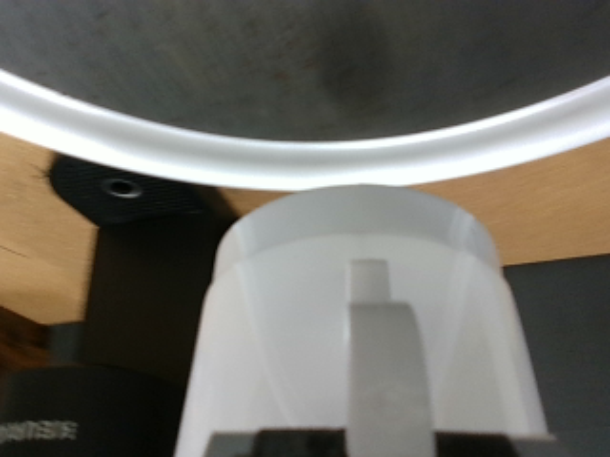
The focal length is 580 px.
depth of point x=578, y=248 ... 66.9 centimetres
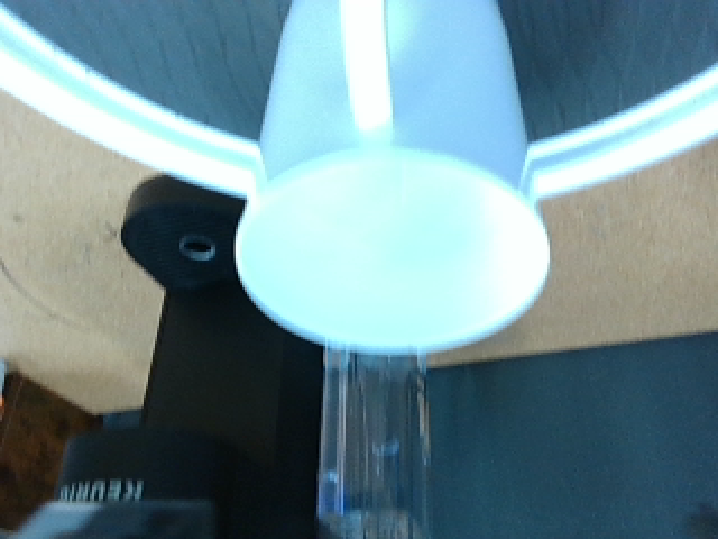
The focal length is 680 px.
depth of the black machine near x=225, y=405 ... 53.1 centimetres
